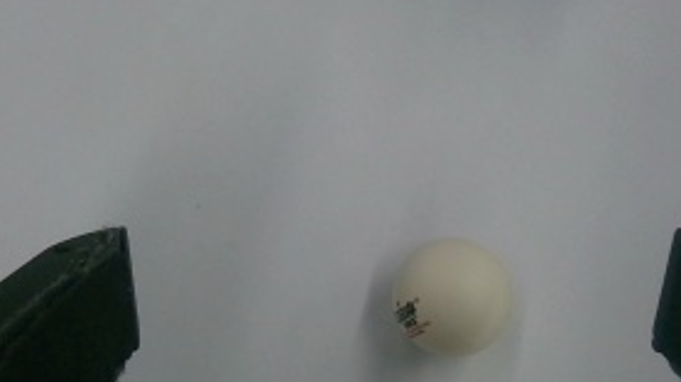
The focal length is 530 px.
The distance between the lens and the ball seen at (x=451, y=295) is 16.9 centimeters.
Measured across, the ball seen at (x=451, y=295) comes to 3.8 centimeters.
